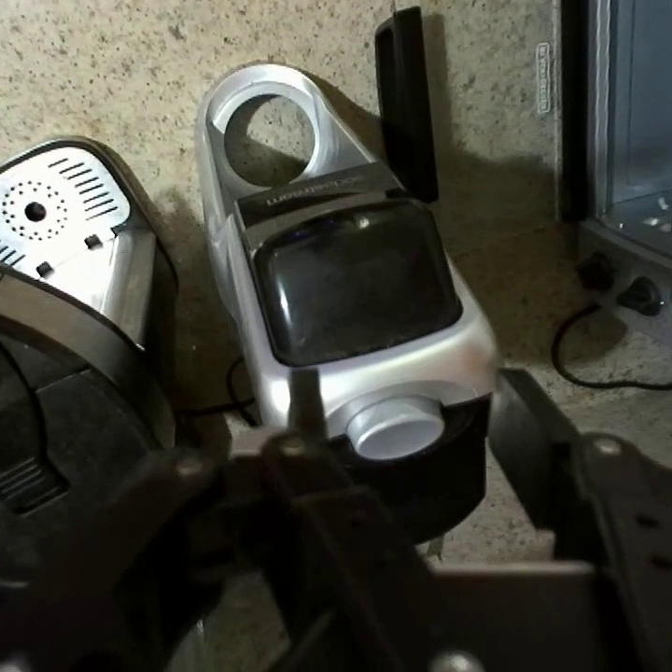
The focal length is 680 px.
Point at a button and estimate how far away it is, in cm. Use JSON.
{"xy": [395, 427], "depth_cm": 27.8}
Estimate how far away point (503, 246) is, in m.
0.72
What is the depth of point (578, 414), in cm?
83.7
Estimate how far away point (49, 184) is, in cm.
61.1
